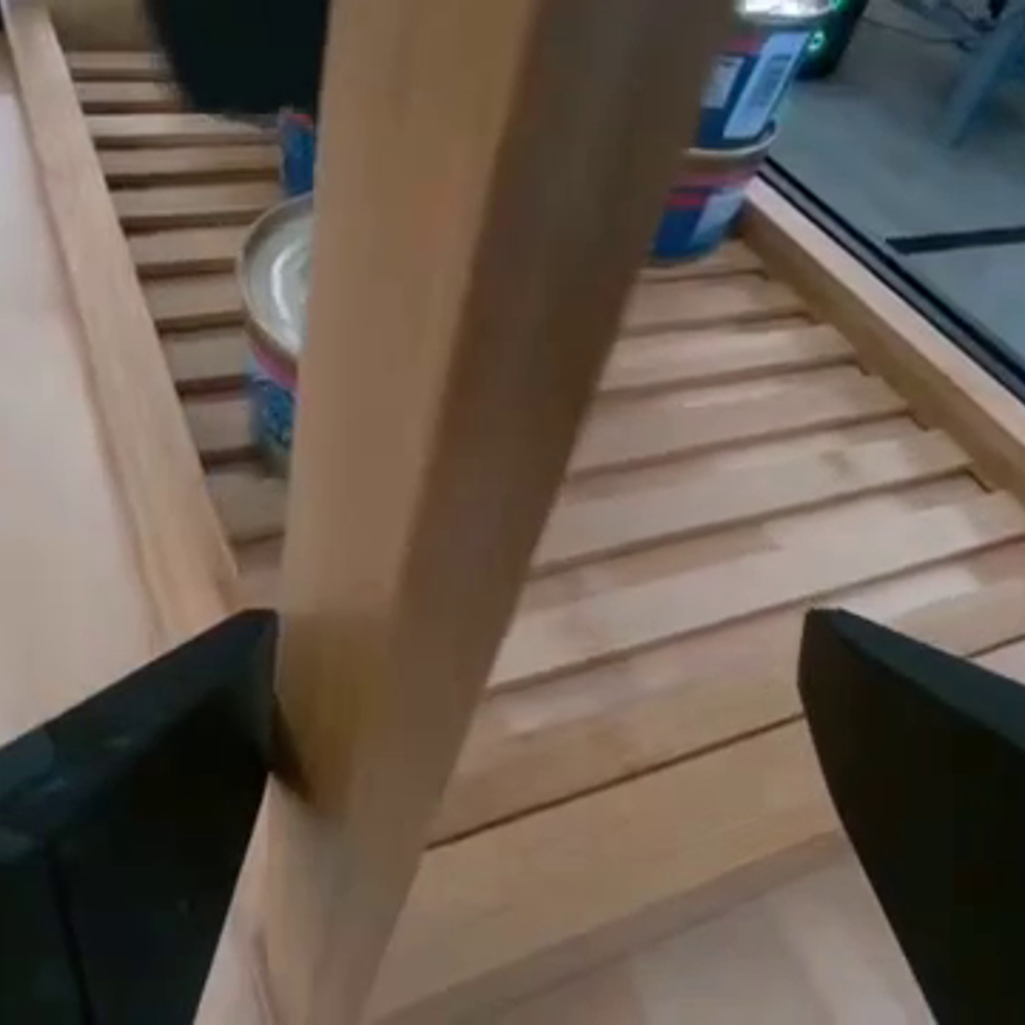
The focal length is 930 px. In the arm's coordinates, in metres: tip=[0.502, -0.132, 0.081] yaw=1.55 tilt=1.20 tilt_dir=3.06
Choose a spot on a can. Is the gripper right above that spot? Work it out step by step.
Can: at (764, 83)
Going straight down, the gripper lands at: (455, 910)
Offset right in the picture ≈ 0.085 m
Offset up in the picture ≈ 0.233 m
Picture right, in the arm's axes = (cos(yaw), sin(yaw)) = (cos(1.55), sin(1.55)) = (0.021, 1.000)
Picture up, in the arm's axes = (-sin(yaw), cos(yaw)) = (-1.000, 0.021)
Move = offset right * picture right + offset up * picture up = 0.085 * (0.021, 1.000) + 0.233 * (-1.000, 0.021) = (-0.231, 0.090) m
Target = tip + move = (0.502, -0.132) + (-0.231, 0.090) = (0.271, -0.042) m
Distance to move = sqrt((-0.231)^2 + 0.090^2) = 0.248 m
Lined up (within 0.02 m)? 0.248 >= 0.02, so no
